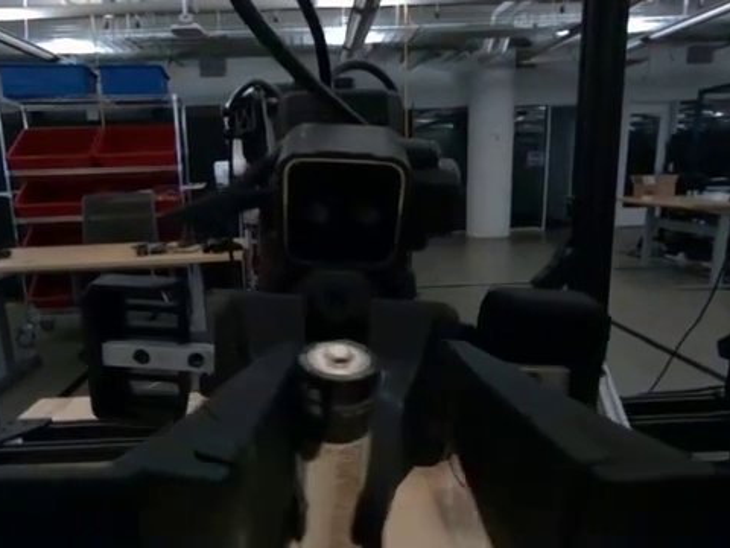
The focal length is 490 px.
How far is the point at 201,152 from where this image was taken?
12.022 feet

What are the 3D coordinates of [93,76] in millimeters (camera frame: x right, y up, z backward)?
(-1966, 1428, -3398)

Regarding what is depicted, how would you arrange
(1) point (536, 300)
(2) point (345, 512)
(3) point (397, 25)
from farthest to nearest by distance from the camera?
(3) point (397, 25), (1) point (536, 300), (2) point (345, 512)

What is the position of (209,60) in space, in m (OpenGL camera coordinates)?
(-1.548, 2.118, -4.761)

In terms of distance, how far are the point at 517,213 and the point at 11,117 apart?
4896 mm

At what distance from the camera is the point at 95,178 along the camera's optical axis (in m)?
3.329

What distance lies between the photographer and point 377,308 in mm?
173

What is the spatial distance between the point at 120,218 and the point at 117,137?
651 millimetres

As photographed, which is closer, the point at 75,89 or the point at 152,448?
the point at 152,448

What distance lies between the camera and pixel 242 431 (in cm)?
6.4

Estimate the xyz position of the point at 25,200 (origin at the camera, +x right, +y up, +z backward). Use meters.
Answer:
(-2.372, 0.516, -3.227)

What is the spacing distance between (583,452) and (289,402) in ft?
0.164

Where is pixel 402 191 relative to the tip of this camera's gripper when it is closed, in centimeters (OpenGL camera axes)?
(1.3, 5.1, -7.5)

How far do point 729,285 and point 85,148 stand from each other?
540.7cm

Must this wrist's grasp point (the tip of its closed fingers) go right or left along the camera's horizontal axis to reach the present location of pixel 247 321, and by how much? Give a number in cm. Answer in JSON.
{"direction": "left", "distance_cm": 4.0}

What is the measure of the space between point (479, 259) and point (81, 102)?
3.732m

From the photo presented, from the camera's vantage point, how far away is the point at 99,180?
131.58 inches

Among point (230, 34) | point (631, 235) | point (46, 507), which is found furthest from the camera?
point (631, 235)

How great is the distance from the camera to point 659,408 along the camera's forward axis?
67.0cm

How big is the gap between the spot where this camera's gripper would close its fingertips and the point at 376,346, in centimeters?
5.6

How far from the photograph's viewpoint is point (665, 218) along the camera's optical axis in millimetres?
5351

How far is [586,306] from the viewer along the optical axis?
0.586ft

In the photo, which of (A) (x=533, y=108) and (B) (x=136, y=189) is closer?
(B) (x=136, y=189)

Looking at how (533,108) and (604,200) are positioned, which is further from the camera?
(533,108)

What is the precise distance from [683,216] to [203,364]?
597.4 cm

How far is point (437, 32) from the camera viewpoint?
525.5 centimetres

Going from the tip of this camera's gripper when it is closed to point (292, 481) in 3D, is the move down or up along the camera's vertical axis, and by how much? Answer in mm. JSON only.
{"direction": "down", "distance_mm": 23}
